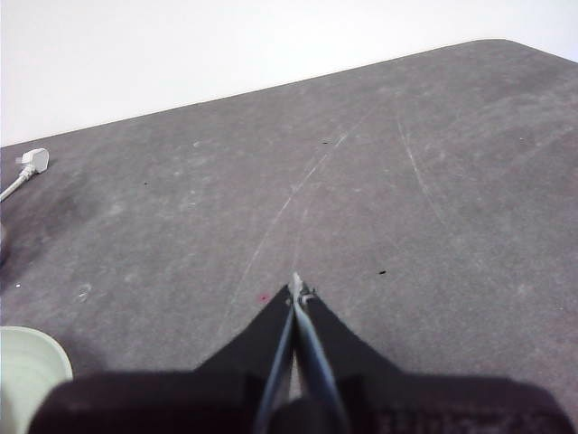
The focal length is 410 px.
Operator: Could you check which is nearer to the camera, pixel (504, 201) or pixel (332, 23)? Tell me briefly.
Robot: Pixel (504, 201) is in front.
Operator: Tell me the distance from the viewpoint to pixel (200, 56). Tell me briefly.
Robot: I'd say 28.2 inches.
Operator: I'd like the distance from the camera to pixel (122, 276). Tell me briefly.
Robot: 14.0 inches, roughly.
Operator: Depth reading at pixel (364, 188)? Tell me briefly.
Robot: Approximately 15.8 inches.
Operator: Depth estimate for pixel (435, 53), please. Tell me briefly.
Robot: The depth is 28.6 inches.
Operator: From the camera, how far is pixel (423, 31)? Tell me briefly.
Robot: It's 28.7 inches away.
